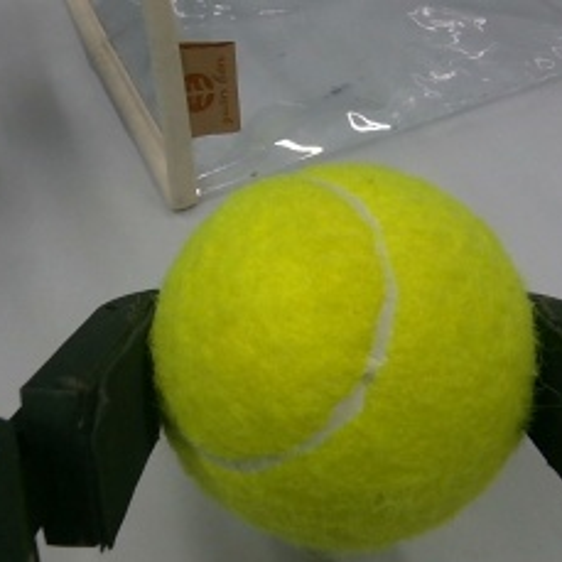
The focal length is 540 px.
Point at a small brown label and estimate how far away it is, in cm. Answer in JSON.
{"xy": [209, 67], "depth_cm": 17.0}
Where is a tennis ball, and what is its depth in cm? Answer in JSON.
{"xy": [344, 325], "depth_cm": 6.3}
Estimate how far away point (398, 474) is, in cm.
6.7
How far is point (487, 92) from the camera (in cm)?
23.9
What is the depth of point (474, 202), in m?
0.20
